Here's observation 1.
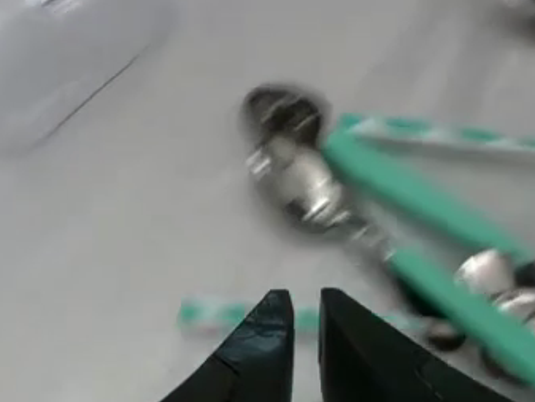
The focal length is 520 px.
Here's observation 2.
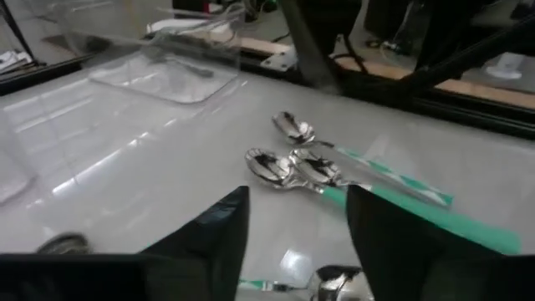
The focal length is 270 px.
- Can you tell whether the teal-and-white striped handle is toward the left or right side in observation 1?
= right
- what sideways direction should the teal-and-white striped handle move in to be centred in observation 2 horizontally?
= left
